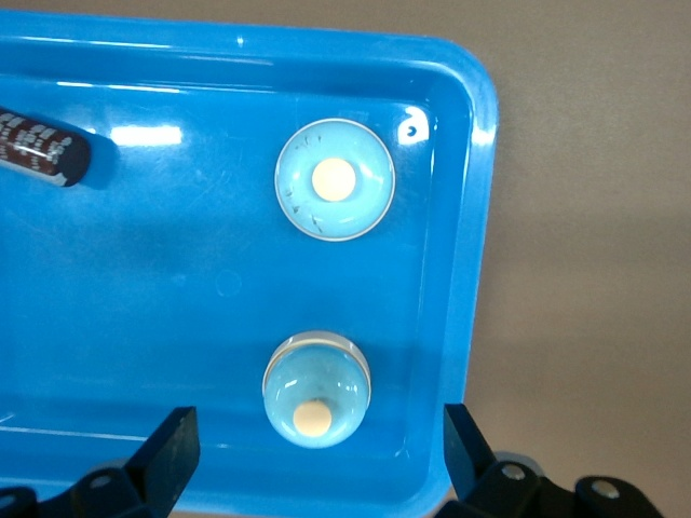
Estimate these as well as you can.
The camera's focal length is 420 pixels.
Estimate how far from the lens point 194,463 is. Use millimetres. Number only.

145

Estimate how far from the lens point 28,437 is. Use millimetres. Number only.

261

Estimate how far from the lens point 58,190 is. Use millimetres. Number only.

236

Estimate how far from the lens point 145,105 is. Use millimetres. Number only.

228

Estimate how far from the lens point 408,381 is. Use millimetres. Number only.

252

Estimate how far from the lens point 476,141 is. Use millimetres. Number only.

199

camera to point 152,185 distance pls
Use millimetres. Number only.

236

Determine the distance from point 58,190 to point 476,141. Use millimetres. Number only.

230

